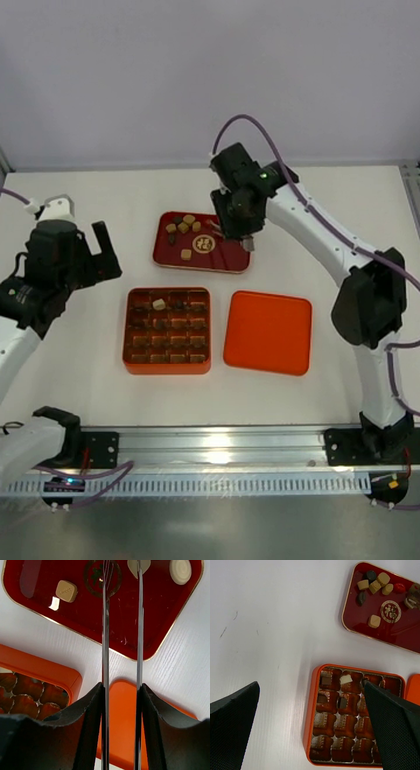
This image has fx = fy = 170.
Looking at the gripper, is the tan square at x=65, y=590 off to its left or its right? left
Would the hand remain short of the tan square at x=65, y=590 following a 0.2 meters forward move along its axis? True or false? False.
